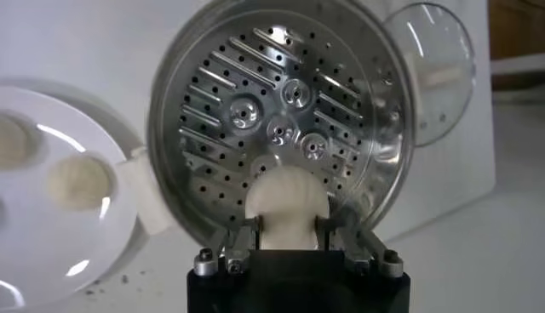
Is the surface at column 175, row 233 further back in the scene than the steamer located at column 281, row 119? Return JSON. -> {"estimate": true}
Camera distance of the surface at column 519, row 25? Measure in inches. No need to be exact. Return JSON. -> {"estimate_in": 60}
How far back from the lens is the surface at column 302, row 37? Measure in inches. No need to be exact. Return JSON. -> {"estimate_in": 14}
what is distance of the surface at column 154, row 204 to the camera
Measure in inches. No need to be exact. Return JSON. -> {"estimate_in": 11}
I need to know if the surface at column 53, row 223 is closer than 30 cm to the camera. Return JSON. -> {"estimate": false}
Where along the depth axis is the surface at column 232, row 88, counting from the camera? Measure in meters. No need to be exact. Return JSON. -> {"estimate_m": 0.33}
